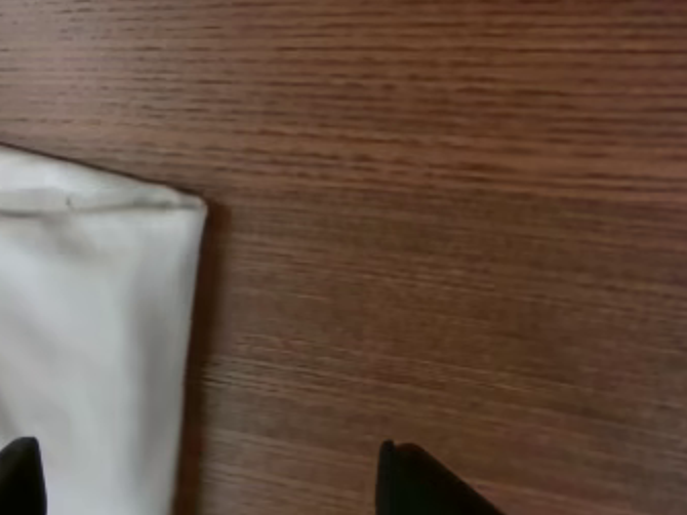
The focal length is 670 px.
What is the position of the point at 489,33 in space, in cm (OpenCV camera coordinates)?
(3.5, -5.6, 17.1)

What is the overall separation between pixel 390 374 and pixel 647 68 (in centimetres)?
10.1

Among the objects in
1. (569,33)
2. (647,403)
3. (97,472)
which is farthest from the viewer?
(97,472)

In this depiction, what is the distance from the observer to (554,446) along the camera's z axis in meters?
0.196

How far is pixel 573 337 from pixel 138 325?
12.2 centimetres

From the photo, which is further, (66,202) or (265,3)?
(66,202)

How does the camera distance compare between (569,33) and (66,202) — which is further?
(66,202)

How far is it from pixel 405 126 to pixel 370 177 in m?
0.016

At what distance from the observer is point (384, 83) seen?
0.580 ft

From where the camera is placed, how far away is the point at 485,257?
0.606 ft

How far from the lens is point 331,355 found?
0.650 feet

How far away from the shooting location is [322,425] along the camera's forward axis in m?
0.204

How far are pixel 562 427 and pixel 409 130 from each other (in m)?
0.090

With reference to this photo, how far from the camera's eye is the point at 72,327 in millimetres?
200

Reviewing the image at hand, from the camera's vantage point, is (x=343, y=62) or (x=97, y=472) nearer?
(x=343, y=62)

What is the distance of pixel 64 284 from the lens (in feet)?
0.649

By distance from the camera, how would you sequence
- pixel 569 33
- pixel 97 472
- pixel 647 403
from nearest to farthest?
1. pixel 569 33
2. pixel 647 403
3. pixel 97 472

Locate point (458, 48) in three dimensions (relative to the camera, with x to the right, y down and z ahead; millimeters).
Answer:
(28, -53, 173)

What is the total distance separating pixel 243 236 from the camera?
19.3cm

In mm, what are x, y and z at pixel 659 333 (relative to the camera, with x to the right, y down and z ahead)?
(78, 19, 184)

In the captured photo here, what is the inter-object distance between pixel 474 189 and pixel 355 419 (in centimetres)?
7.5

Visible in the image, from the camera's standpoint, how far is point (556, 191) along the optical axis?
0.178 m

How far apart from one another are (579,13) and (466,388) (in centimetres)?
10.1
